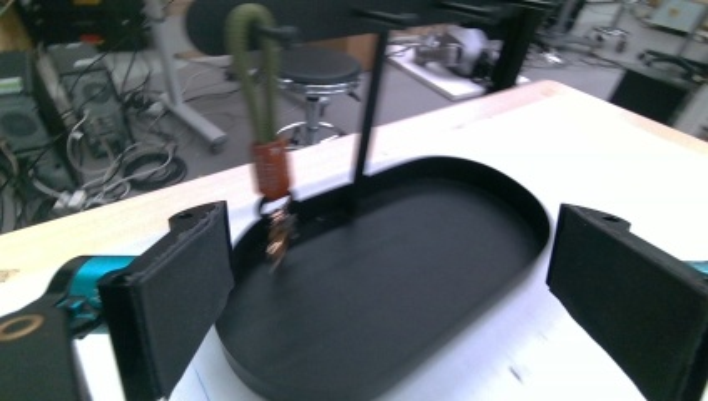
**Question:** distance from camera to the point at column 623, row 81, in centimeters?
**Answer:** around 193.2 centimeters

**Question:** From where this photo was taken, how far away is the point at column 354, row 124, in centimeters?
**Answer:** around 182.4 centimeters

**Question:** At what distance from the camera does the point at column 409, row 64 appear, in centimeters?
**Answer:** around 251.0 centimeters

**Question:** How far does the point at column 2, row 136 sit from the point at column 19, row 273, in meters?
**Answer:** around 1.182 meters

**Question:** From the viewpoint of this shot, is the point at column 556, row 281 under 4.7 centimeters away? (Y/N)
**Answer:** N

